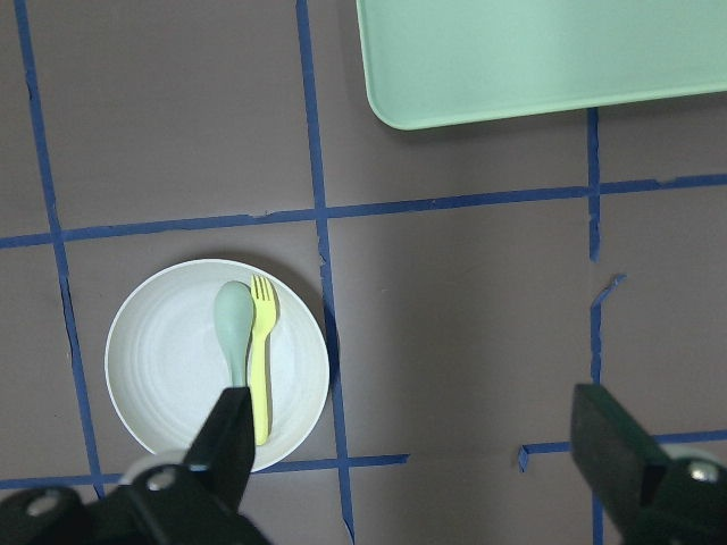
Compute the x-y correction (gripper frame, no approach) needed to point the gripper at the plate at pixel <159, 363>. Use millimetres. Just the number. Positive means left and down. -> (+217, +115)
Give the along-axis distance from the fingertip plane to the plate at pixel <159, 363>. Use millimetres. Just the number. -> 312
